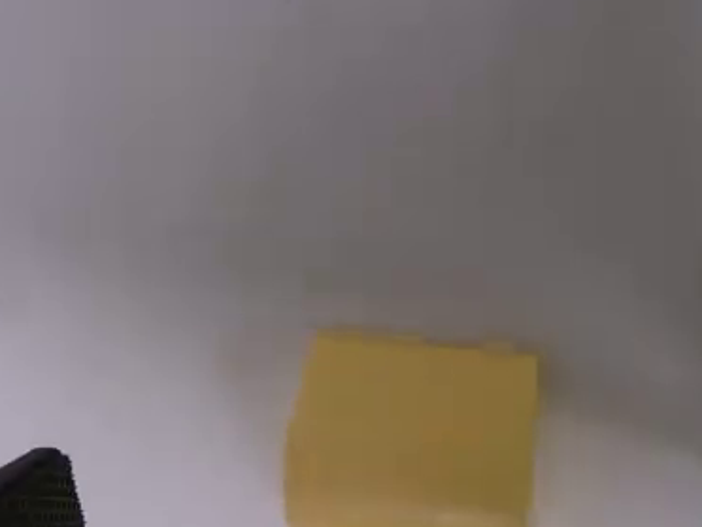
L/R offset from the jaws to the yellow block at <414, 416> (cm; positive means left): 0.2
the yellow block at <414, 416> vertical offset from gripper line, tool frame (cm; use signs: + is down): -0.8
